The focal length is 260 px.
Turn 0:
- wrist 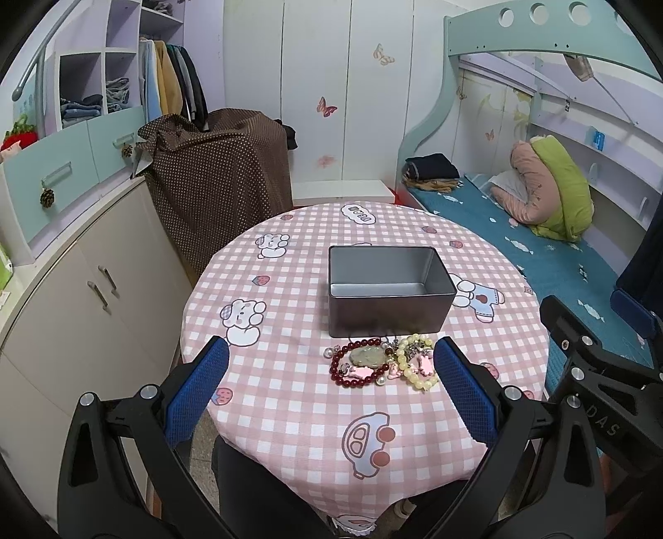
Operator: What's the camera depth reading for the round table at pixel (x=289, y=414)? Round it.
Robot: 0.22 meters
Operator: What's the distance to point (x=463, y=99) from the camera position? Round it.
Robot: 1.29 meters
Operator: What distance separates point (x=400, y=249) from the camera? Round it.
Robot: 0.33 meters
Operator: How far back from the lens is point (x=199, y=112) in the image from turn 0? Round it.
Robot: 1.06 meters
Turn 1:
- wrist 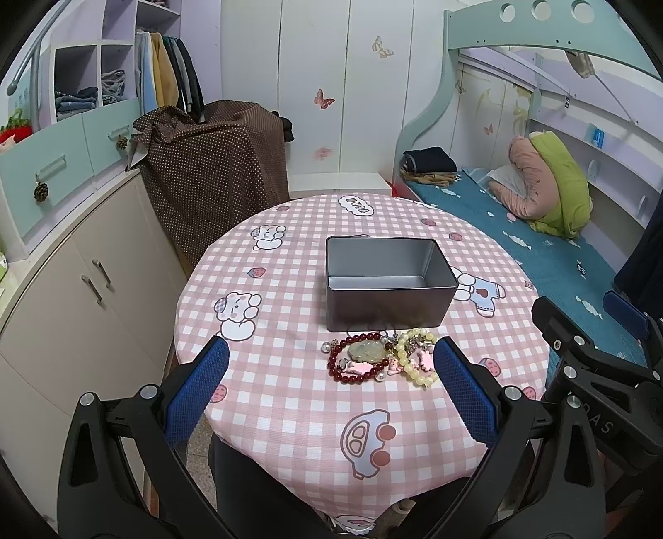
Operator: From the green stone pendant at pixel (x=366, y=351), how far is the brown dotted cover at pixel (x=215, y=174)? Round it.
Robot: 0.80 meters
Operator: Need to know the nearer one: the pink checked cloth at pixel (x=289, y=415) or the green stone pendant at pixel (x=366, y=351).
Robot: the pink checked cloth
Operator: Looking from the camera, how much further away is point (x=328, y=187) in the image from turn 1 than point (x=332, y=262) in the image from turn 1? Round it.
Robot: 1.08 meters
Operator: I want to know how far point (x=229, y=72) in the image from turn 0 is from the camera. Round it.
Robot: 1.09 meters
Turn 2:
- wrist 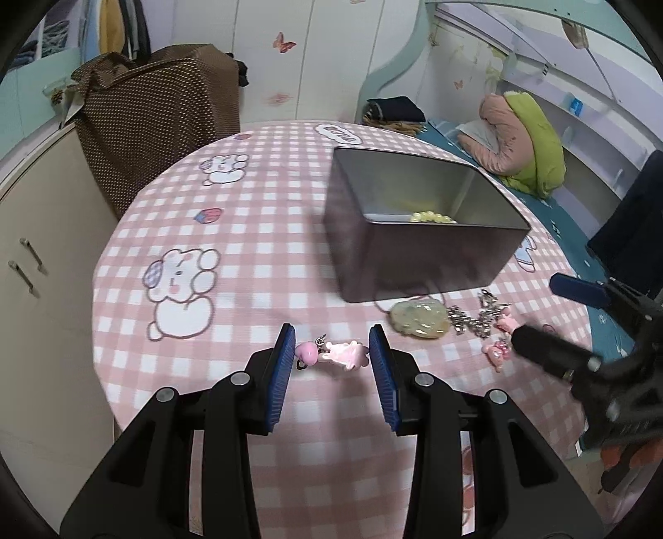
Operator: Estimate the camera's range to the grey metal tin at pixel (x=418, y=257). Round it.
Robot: 0.15 meters
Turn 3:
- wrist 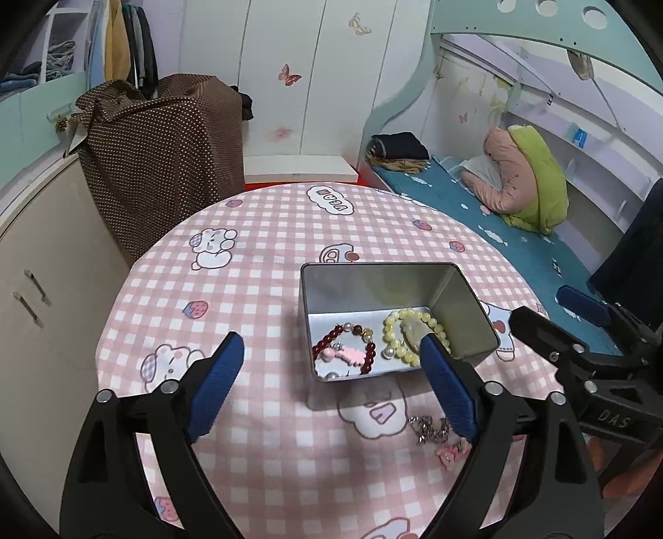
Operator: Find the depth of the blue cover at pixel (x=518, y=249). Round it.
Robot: 0.97 meters
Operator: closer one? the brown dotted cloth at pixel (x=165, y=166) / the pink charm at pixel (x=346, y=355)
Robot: the pink charm
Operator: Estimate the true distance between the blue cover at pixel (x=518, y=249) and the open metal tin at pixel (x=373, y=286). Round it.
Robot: 1.14 meters
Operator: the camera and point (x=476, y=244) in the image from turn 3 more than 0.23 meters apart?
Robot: yes
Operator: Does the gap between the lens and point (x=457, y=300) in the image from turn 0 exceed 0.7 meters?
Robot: no
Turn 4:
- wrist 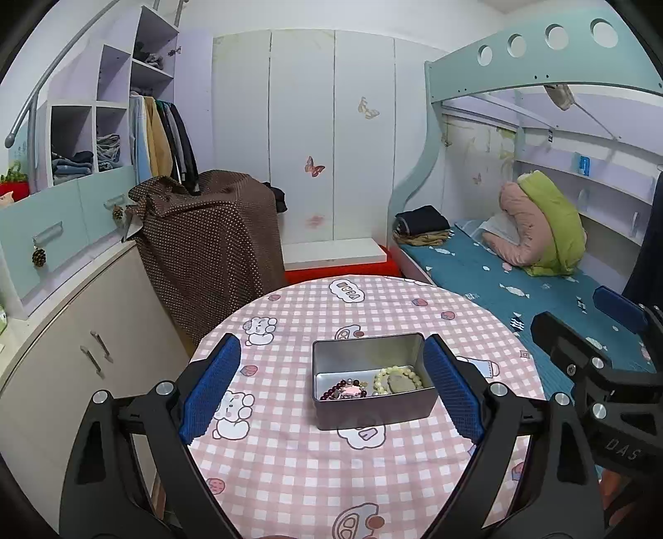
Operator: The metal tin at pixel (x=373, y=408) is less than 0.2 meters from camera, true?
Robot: no
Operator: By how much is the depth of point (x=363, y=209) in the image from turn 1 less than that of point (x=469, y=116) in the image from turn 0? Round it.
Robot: 0.84 meters
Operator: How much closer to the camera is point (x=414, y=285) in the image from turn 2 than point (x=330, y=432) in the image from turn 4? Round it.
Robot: 0.09 meters
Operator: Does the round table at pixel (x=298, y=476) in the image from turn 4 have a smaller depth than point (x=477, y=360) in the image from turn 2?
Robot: no
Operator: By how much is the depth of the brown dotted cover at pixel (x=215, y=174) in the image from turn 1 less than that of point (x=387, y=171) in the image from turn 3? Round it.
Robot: 0.52 meters
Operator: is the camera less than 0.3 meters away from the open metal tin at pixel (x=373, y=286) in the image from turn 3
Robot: yes
